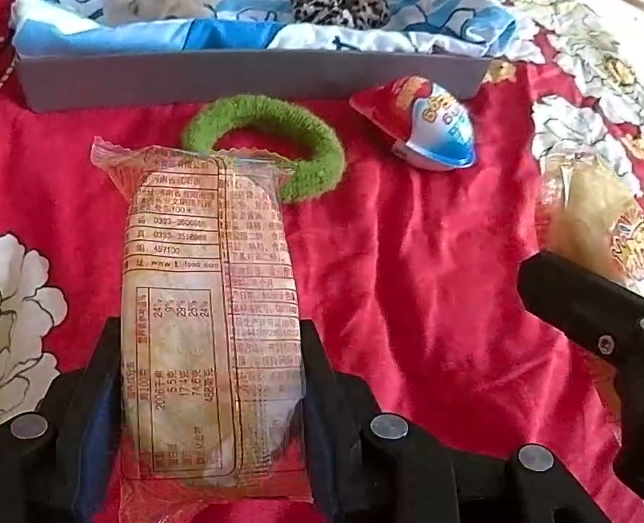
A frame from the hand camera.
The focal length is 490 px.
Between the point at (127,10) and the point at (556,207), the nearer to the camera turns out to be the point at (556,207).
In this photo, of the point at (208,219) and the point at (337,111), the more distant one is the point at (337,111).
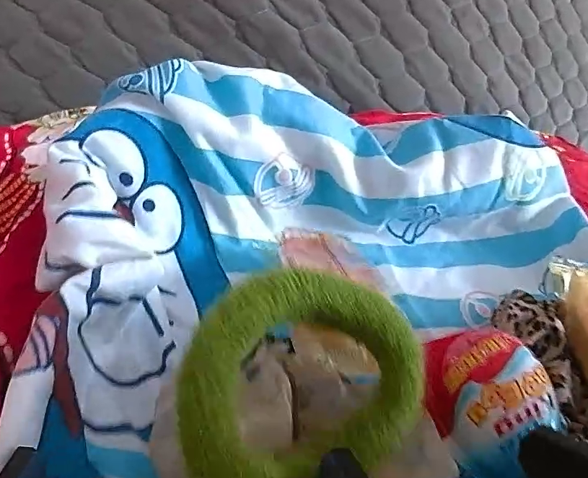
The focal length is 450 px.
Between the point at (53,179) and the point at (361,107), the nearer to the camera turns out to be the point at (53,179).
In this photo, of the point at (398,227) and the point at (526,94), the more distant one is the point at (526,94).
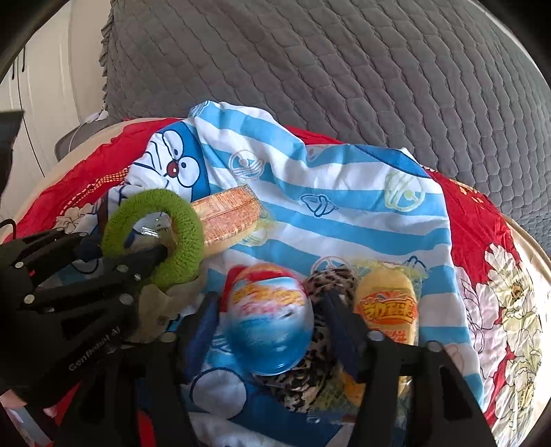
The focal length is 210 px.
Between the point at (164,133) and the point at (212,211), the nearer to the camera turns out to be the point at (212,211).
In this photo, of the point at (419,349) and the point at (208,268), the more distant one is the point at (208,268).
